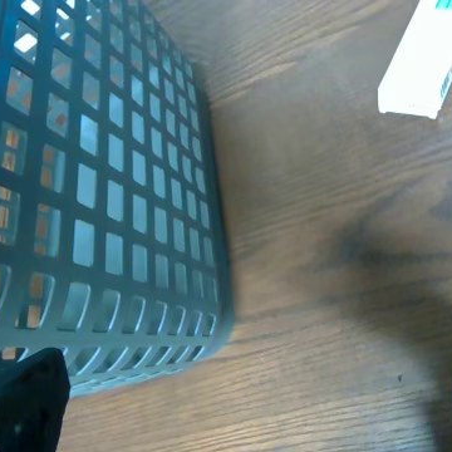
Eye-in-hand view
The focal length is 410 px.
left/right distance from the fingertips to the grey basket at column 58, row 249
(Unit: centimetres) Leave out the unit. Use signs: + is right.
-9.4
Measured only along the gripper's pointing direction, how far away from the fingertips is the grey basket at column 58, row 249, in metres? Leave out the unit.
0.098
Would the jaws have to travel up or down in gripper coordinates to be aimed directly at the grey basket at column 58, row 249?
down
